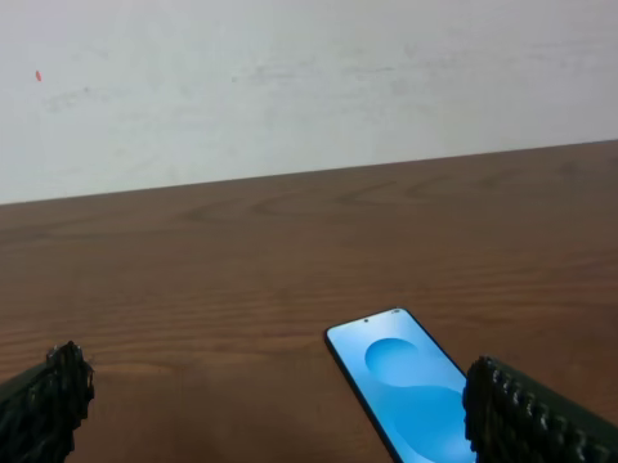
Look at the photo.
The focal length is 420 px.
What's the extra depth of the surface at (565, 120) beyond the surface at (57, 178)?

approx. 140 millimeters

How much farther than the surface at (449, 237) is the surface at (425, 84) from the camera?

approx. 141 millimeters

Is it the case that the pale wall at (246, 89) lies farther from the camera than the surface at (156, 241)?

yes

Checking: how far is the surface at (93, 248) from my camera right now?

approx. 456 millimeters

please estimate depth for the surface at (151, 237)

approx. 477 millimeters

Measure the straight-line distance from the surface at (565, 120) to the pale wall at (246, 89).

approx. 511 millimeters

